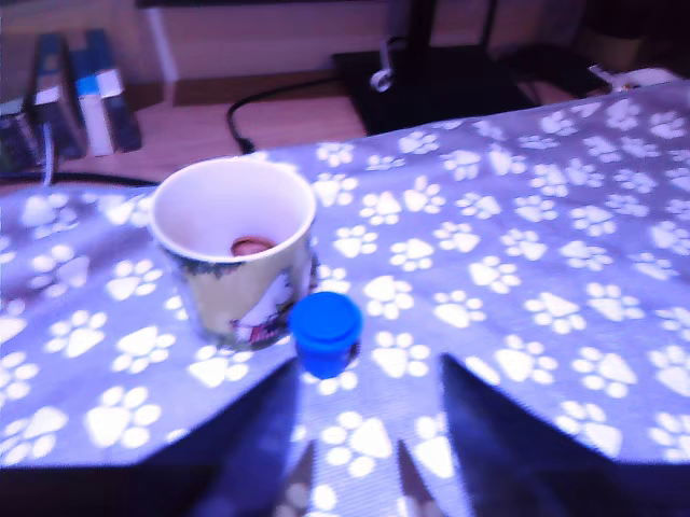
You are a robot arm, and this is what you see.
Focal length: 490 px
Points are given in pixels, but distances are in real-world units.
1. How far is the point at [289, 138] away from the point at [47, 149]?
19.6 centimetres.
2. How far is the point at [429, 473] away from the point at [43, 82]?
40.6 centimetres.
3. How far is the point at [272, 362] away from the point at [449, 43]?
47.8 centimetres.
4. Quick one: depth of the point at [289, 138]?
45.0 centimetres.
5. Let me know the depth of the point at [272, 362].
27.4 centimetres.
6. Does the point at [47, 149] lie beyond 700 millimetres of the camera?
Nope.
